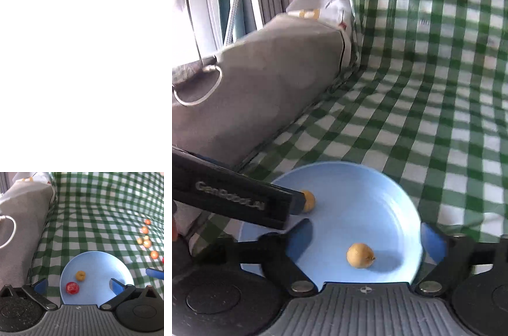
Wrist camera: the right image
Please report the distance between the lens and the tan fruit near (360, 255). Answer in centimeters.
19.7 cm
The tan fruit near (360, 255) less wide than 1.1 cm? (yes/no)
no
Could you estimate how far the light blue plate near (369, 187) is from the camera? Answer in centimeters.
26.5 cm
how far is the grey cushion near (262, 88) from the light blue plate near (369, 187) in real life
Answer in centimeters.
22.1 cm
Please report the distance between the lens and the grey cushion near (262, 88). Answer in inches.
11.4 in
